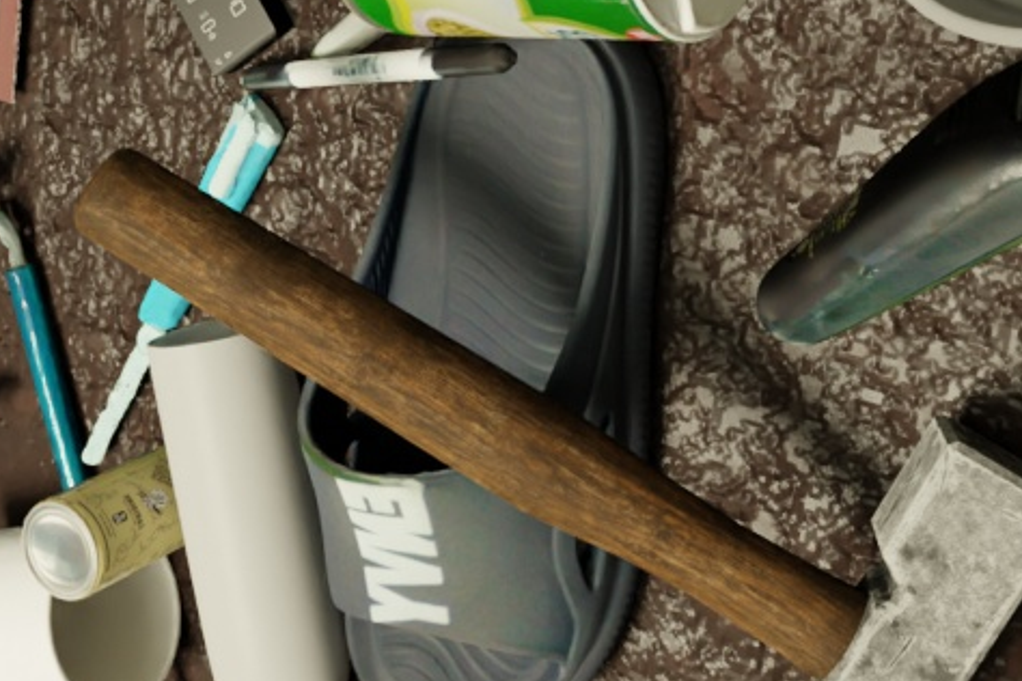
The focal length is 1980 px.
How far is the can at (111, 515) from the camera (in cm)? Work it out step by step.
Opposite edges: (28, 567), (173, 496)
True size parallel to the image plane ~ 6.1 cm
Apparent size = sqrt((173 - 28)**2 + (567 - 496)**2) = 161 px
Distance = focal length * true size / apparent size = 1980 * 6.1 / 161 = 75.0 cm
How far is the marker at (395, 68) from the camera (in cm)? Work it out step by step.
Opposite edges: (241, 81), (515, 53)
True size parallel to the image plane ~ 9.3 cm
Apparent size = sqrt((515 - 241)**2 + (81 - 53)**2) = 275 px
Distance = focal length * true size / apparent size = 1980 * 9.3 / 275 = 67.0 cm
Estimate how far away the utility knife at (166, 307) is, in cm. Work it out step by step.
Opposite edges: (267, 101), (96, 467)
True size parallel to the image plane ~ 15.5 cm
Apparent size = sqrt((267 - 96)**2 + (467 - 101)**2) = 404 px
Distance = focal length * true size / apparent size = 1980 * 15.5 / 404 = 76.0 cm
